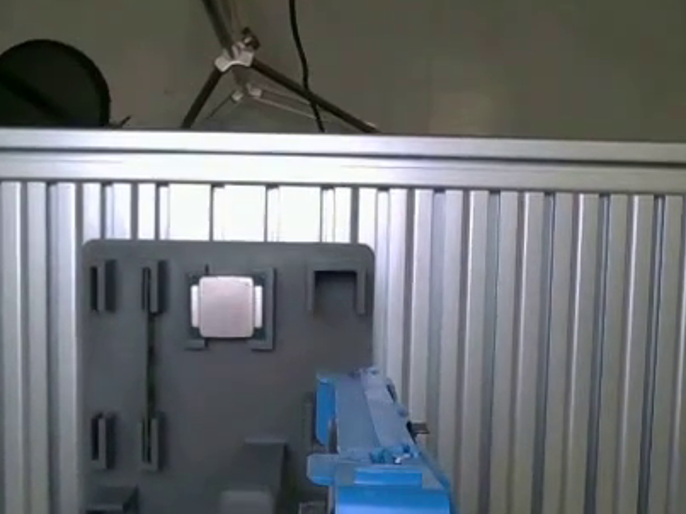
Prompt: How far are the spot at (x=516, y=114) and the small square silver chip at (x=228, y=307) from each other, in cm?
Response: About 99.3 cm.

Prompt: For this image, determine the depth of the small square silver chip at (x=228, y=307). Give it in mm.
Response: About 461 mm.

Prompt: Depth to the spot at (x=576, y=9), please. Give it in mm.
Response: About 1341 mm.

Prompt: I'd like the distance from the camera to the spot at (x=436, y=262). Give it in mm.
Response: About 495 mm.

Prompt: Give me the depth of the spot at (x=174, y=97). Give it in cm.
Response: About 127.7 cm.

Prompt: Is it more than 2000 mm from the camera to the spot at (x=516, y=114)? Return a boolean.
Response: False

